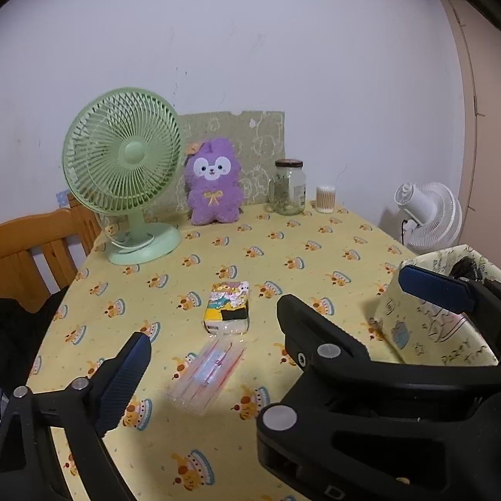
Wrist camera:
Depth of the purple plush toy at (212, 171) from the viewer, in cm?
Approximately 52.5cm.

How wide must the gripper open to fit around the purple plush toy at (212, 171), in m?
Approximately 0.124m.

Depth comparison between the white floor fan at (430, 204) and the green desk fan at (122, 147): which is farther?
The white floor fan.

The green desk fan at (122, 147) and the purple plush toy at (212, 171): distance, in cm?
Approximately 26.6cm.

